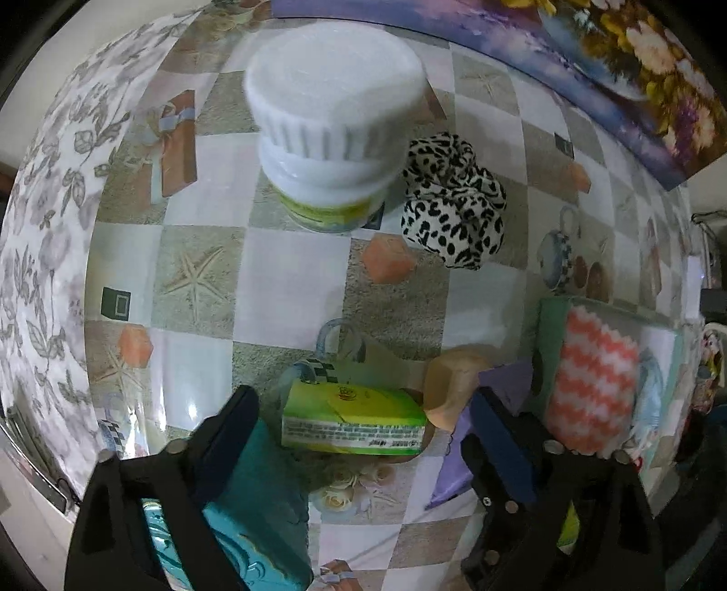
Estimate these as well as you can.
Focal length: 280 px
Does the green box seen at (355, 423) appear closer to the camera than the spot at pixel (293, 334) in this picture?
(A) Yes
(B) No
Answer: (A)
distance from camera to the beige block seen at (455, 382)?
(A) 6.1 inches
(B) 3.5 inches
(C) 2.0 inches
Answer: (A)
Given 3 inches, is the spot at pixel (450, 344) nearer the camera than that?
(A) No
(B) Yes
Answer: (A)
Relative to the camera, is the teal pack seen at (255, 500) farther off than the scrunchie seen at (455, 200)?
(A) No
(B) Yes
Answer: (A)
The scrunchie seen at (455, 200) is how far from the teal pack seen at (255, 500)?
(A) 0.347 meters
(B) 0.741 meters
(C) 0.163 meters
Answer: (C)
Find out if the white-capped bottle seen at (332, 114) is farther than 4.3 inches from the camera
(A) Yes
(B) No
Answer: (B)
